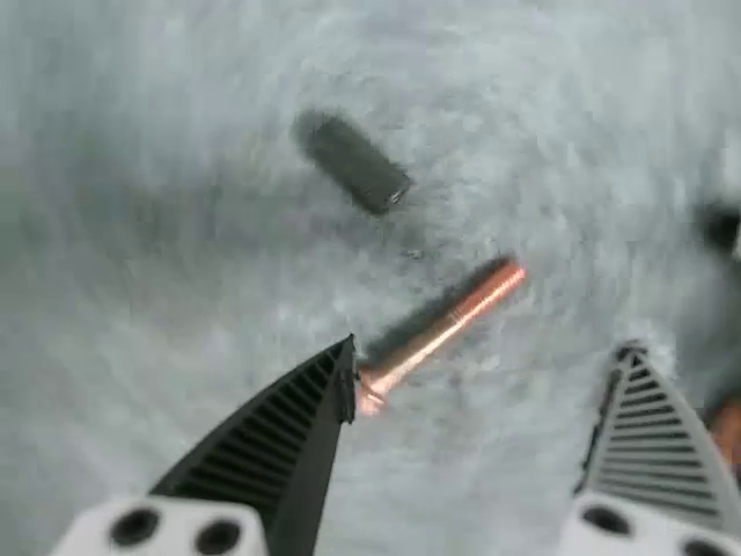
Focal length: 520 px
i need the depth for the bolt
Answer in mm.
179
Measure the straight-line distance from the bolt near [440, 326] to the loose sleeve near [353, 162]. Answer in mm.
62
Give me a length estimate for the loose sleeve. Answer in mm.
47
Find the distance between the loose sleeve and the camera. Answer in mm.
174
